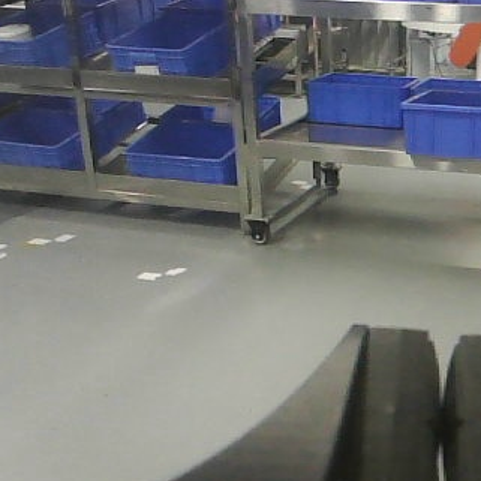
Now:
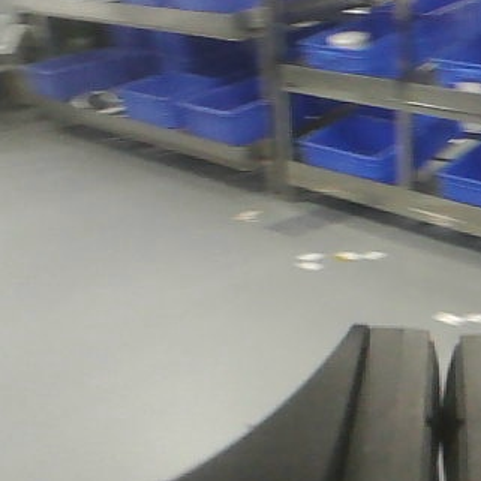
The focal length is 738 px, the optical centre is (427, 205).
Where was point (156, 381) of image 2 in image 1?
[168, 377]
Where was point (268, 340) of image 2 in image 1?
[278, 338]
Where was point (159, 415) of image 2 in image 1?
[172, 410]
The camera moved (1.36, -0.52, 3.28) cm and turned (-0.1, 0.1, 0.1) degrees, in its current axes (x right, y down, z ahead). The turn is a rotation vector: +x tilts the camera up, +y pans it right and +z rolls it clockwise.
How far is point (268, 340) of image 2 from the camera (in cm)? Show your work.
In image 1: (278, 338)
Lens distortion: small
With the camera's turn undone = (278, 338) rotated by (0.1, -0.1, -0.1) degrees = (277, 337)
Parallax in x = 277 - 268 = 9 px, too small to triangulate
Depth ≈ 197.2 cm
